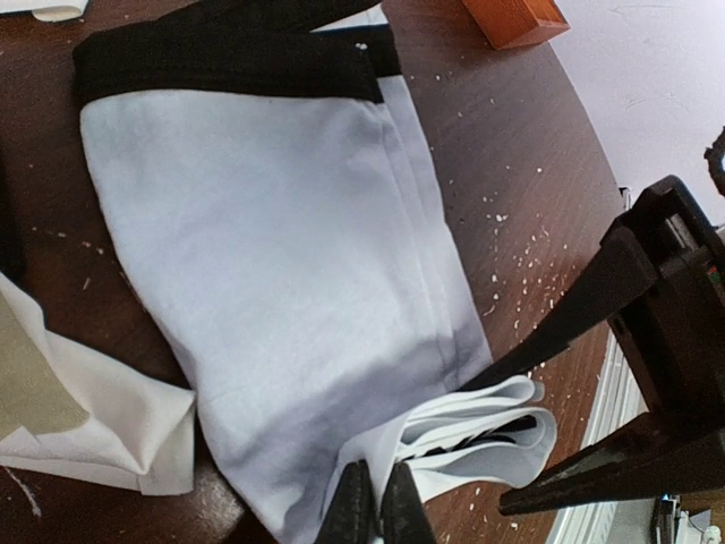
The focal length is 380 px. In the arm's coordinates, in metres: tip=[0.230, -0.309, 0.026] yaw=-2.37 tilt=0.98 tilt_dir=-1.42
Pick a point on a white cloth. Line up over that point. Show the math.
White cloth: at (134, 442)
Going straight down, the gripper lands at: (340, 469)
Gap right in the image ≈ -0.060 m
Gap up in the image ≈ 0.010 m
Image right, in the arm's axes = (cos(yaw), sin(yaw)) = (cos(-2.37), sin(-2.37)) = (-0.717, -0.697)
Image up, in the arm's axes = (-sin(yaw), cos(yaw)) = (0.697, -0.717)
Move = gap right × image right + gap up × image up = -0.060 × (-0.717, -0.697) + 0.010 × (0.697, -0.717) = (0.050, 0.035) m
Target = tip + move = (0.230, -0.309) + (0.050, 0.035) = (0.280, -0.274) m
Length of the move = √(0.050² + 0.035²) = 0.061 m
Lined up before moving (within 0.02 m)? 0.061 ≥ 0.02, so no
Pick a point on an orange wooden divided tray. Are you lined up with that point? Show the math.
Orange wooden divided tray: at (512, 23)
Going straight down, the gripper lands at: (340, 469)
Gap right in the image ≈ 0.141 m
Gap up in the image ≈ 0.315 m
Image right, in the arm's axes = (cos(yaw), sin(yaw)) = (cos(-2.37), sin(-2.37)) = (-0.717, -0.697)
Image up, in the arm's axes = (-sin(yaw), cos(yaw)) = (0.697, -0.717)
Move = gap right × image right + gap up × image up = 0.141 × (-0.717, -0.697) + 0.315 × (0.697, -0.717) = (0.118, -0.324) m
Target = tip + move = (0.230, -0.309) + (0.118, -0.324) = (0.348, -0.633) m
Length of the move = √(0.118² + (-0.324)²) = 0.345 m
Lined up (within 0.02 m)? 0.345 ≥ 0.02, so no
